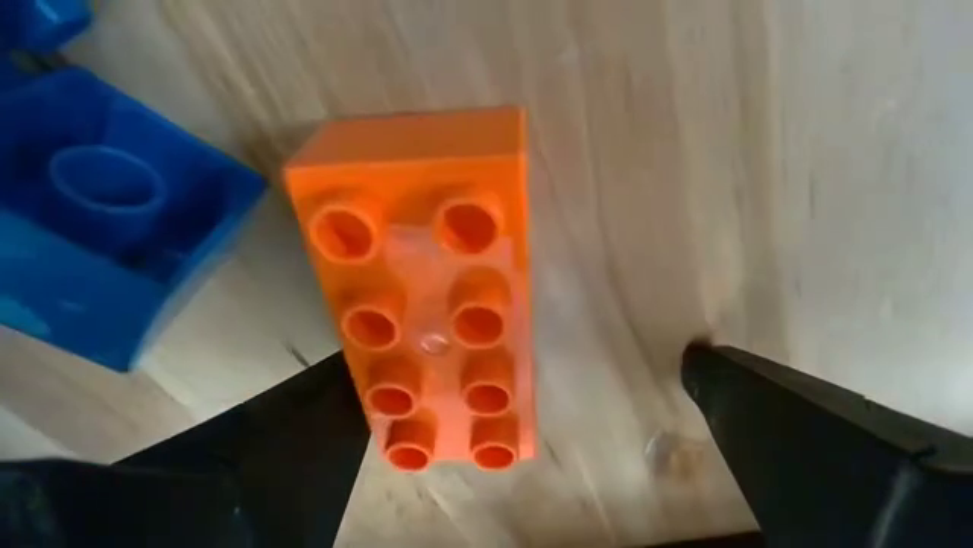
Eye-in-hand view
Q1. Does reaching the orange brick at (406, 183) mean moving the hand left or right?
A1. left

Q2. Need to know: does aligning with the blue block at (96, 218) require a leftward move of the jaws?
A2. yep

